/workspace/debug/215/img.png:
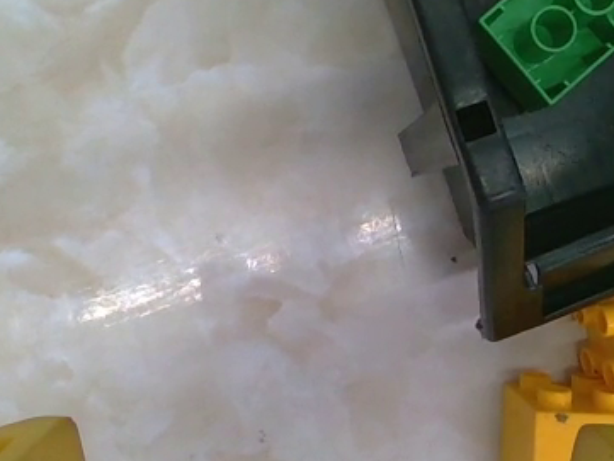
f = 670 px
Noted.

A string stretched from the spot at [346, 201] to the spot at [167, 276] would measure 61 millimetres.
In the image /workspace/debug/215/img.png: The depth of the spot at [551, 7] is 185 millimetres.
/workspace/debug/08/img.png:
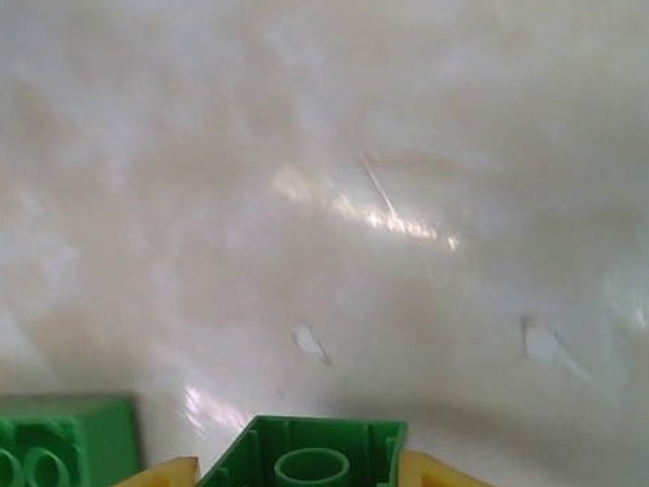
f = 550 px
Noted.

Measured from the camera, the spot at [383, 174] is 125 millimetres away.
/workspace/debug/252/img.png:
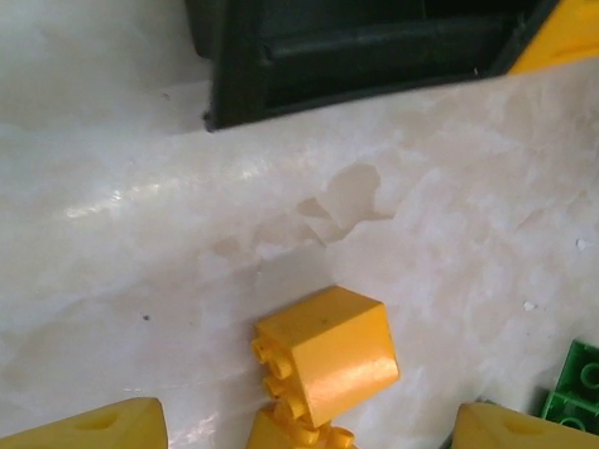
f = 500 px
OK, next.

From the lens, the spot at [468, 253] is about 235 millimetres away.
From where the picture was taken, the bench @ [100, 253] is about 160 millimetres away.
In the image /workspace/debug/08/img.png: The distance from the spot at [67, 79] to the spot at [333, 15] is 79 millimetres.
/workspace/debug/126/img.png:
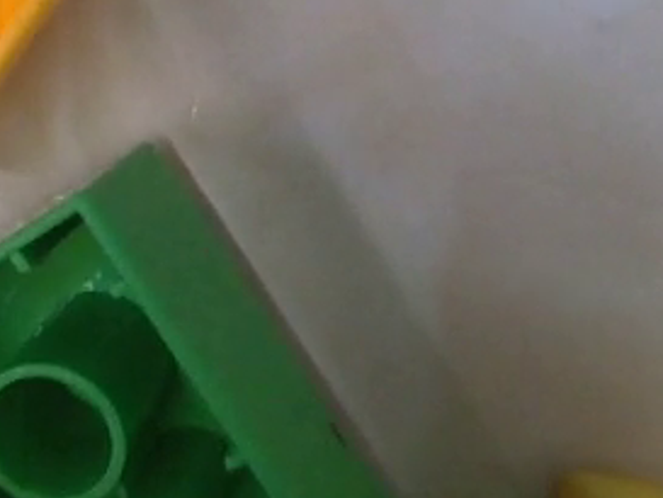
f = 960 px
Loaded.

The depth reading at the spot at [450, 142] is 89 millimetres.
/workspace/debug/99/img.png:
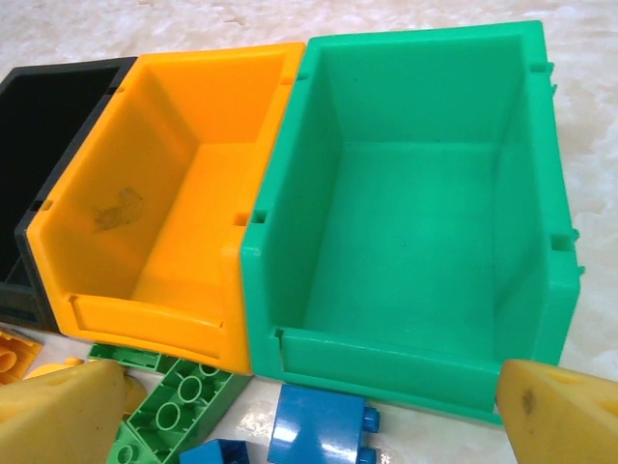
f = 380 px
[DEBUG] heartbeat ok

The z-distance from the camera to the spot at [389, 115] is 242 millimetres.
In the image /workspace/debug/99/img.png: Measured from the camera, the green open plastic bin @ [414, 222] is 229 millimetres away.
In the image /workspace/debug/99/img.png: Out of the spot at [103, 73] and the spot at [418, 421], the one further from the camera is the spot at [103, 73].
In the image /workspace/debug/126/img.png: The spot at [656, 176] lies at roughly 88 millimetres from the camera.
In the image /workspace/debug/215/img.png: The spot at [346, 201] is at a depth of 211 millimetres.
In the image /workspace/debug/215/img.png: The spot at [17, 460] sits 78 millimetres from the camera.
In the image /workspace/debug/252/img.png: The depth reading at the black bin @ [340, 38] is 143 millimetres.
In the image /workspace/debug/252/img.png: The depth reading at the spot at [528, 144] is 248 millimetres.
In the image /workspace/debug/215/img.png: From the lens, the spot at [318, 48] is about 210 millimetres away.
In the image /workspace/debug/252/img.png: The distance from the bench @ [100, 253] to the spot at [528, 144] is 205 millimetres.
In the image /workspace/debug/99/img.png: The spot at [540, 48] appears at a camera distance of 175 millimetres.
